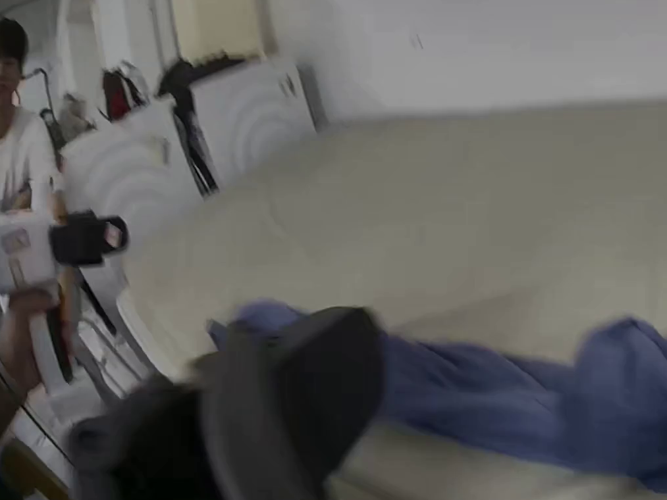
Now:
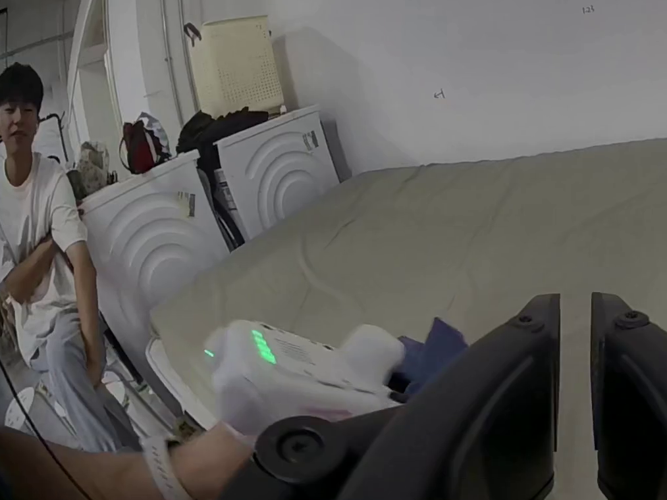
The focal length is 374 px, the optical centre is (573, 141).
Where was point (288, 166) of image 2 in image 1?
[263, 112]
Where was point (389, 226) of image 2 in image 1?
[352, 173]
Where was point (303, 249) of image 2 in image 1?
[267, 195]
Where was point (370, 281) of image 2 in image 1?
[323, 226]
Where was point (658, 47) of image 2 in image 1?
[642, 5]
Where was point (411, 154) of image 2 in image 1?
[387, 104]
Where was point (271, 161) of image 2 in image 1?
[246, 107]
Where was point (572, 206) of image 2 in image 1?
[533, 160]
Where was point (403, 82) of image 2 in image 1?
[382, 30]
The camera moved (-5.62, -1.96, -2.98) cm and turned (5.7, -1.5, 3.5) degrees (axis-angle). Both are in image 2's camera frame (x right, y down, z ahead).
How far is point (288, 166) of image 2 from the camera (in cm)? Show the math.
In image 1: (263, 112)
Lens distortion: too large to triangulate
Depth by eye ≈ 120.6 cm
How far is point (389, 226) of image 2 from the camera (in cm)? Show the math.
In image 1: (352, 173)
Lens distortion: too large to triangulate
Depth by eye ≈ 86.4 cm
